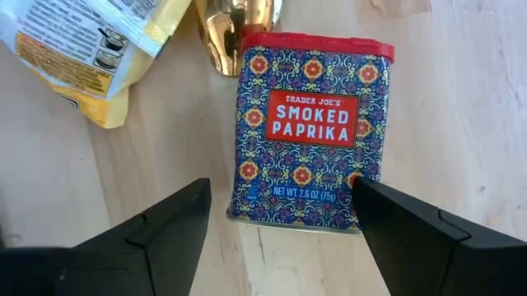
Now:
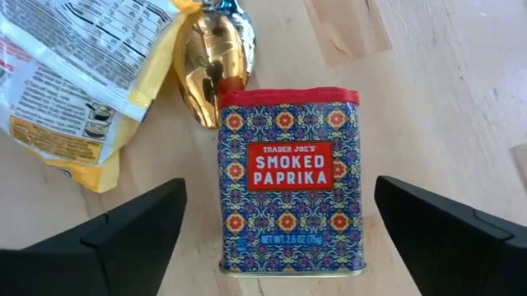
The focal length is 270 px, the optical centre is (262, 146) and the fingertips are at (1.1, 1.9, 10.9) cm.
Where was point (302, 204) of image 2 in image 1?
[320, 160]
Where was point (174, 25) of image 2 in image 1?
out of view
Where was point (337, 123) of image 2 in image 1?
[368, 79]
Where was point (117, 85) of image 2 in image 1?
[133, 13]
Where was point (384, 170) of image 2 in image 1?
[401, 139]
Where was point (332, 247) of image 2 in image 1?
[345, 205]
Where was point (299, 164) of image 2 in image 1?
[321, 117]
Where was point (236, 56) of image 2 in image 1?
[263, 4]
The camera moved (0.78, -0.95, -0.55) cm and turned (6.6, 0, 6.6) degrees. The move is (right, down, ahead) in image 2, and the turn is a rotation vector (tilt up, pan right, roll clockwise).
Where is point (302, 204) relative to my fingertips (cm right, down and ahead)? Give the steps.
Match in image 1: (320, 160)
Lens distortion: small
With the camera's turn undone = (320, 160) rotated by (-6.6, 0, -6.6) degrees = (324, 185)
Disparity in x = 324 - 302 = 22 px
Pixels from centre = 324 - 262 = 62 px
Depth = (focal length * move right - pixels from centre * move ahead) / disparity = (270 * 0.78 - 62 * (-0.55)) / 22 = (210.6 - (-34.1)) / 22 = 244.7 / 22 = 11.1 cm
Right of the camera = (x - centre x) * depth / focal length = (302 - 262) * 11.1 / 270 = 1.6 cm
Down from the camera = (y - centre y) * depth / focal length = (204 - 146) * 11.1 / 270 = 2.4 cm
From the fingertips = (right, down, depth) - fingertips = (1.6, 2.4, 11.1) - (1.1, 1.9, 10.9) = (0.5, 0.5, 0.2) cm
Is that point where the fingertips would close? yes
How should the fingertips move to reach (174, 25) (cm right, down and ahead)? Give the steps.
Match in image 1: out of view, so can't triangulate
Depth ≈ 14.0 cm
Right of the camera = (x - centre x) * depth / focal length = (174 - 262) * 14.0 / 270 = -4.6 cm
Down from the camera = (y - centre y) * depth / focal length = (25 - 146) * 14.0 / 270 = -6.3 cm
From the fingertips = (right, down, depth) - fingertips = (-4.6, -6.3, 14.0) - (1.1, 1.9, 10.9) = (-5.7, -8.2, 3.1) cm
Is that point where the fingertips would close? no
